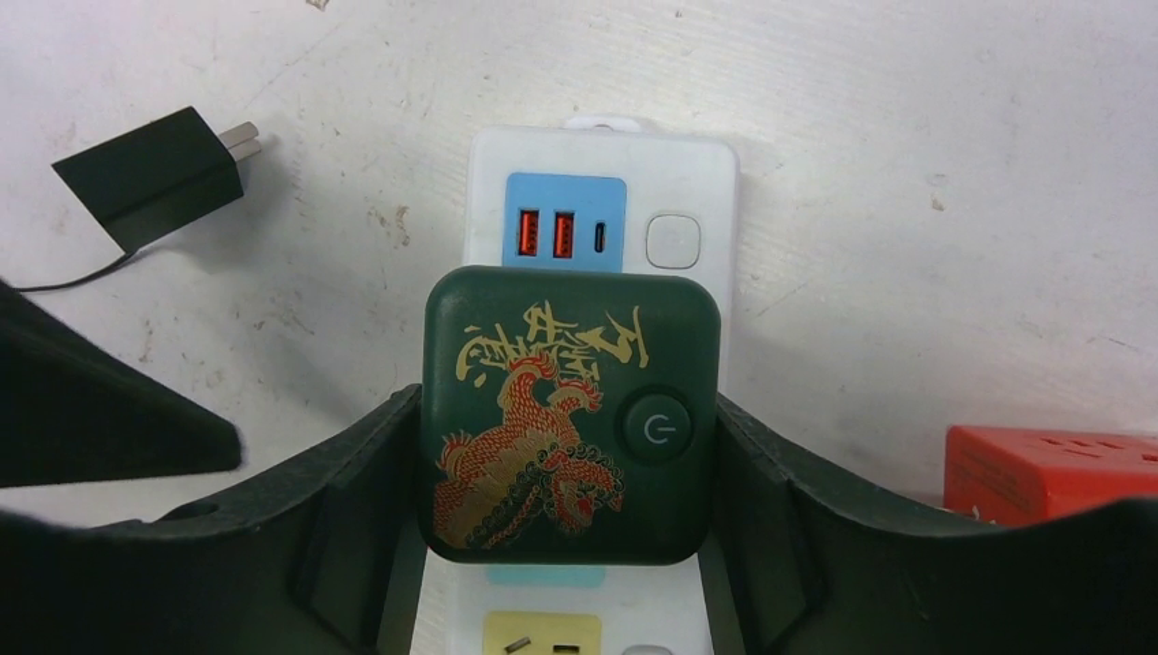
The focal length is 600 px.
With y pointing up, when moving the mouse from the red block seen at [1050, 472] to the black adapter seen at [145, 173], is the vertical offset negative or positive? Positive
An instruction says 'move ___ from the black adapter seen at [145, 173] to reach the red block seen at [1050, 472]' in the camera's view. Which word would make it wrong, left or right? Left
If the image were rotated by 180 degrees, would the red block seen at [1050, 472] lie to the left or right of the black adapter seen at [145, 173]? Left
